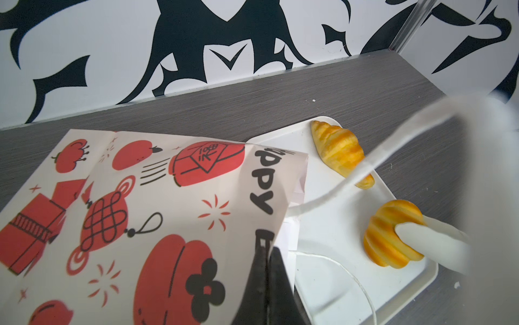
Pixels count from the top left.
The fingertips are 18.4 cm off the table.
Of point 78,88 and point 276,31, point 276,31 is higher.
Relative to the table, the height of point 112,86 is 1.8 cm.
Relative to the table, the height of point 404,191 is 0.0 cm.
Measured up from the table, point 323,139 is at 3.6 cm.
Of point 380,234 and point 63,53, point 380,234 is lower.
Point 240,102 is 0.0 cm above the table.
